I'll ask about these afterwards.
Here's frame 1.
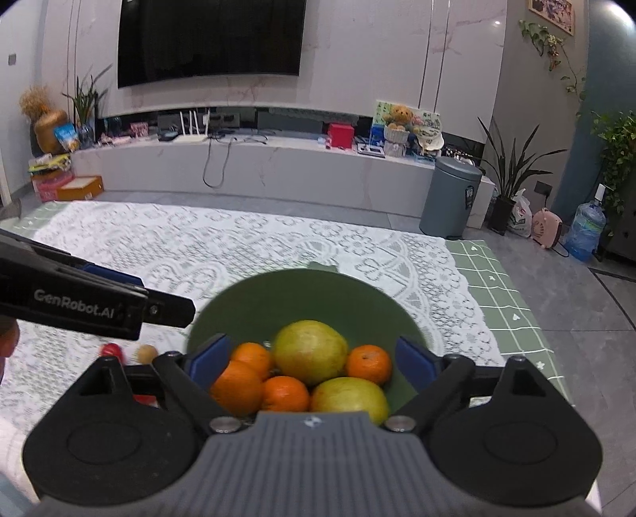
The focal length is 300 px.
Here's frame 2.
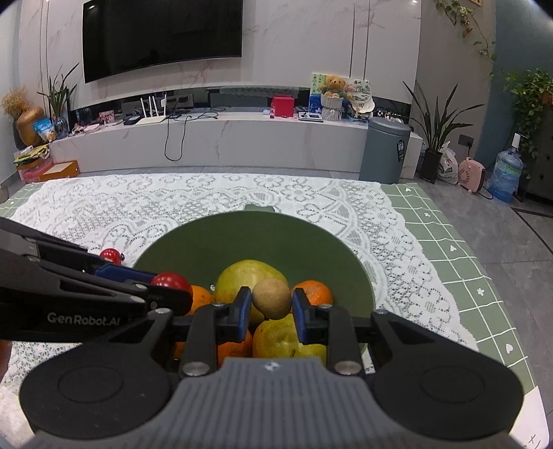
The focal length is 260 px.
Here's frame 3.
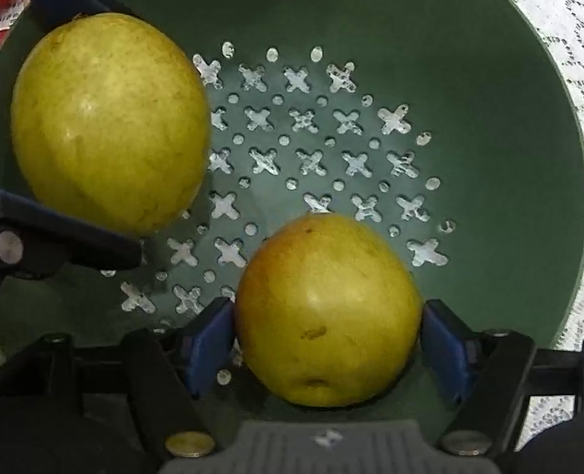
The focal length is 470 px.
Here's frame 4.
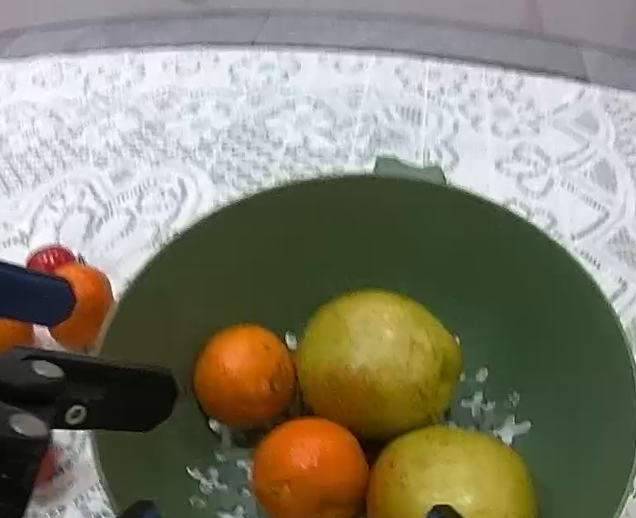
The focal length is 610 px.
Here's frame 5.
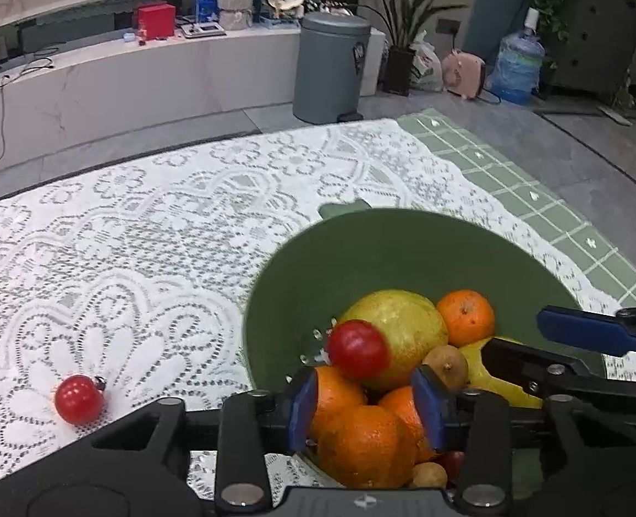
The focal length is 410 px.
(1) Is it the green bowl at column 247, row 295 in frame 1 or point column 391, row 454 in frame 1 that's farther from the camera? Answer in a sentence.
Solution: It would be the green bowl at column 247, row 295 in frame 1.
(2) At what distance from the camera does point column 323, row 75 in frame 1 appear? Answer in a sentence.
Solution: I'd say 1423 millimeters.
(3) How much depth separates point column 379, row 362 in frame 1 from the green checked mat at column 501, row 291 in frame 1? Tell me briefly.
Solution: Roughly 185 millimeters farther from the camera.
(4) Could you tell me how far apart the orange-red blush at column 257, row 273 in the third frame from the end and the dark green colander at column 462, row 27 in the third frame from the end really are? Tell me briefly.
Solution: Straight line: 114 millimeters.
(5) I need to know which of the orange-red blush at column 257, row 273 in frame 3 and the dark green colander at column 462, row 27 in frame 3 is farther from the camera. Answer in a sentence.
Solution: The dark green colander is more distant.
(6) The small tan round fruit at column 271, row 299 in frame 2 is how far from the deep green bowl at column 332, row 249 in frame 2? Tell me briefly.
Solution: Approximately 115 millimeters.
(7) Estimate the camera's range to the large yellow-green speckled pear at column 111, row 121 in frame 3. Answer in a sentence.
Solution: I'd estimate 110 millimeters.
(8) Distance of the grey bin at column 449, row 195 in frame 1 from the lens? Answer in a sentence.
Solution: It's 1296 millimeters away.
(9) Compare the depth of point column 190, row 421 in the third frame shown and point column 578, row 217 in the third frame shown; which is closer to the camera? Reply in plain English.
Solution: Point column 190, row 421 in the third frame shown, by the look of it.
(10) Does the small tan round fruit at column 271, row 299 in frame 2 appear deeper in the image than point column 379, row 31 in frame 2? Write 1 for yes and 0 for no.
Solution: 0
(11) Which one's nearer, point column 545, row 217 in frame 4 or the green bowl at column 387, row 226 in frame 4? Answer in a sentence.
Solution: The green bowl at column 387, row 226 in frame 4 is closer.
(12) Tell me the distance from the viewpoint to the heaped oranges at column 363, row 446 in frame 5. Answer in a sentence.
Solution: The camera is 163 millimeters from the heaped oranges at column 363, row 446 in frame 5.
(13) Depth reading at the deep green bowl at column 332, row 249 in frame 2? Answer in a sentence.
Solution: I'd estimate 235 millimeters.
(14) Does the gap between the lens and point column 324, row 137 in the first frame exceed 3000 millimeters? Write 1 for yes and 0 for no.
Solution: 0
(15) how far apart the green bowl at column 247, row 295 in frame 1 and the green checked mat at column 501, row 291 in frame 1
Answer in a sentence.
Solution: The distance is about 415 millimeters.
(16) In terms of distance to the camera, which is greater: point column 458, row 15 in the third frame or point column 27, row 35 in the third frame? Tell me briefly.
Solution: Probably point column 458, row 15 in the third frame.
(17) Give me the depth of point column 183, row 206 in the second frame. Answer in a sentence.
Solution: Its depth is about 424 millimeters.
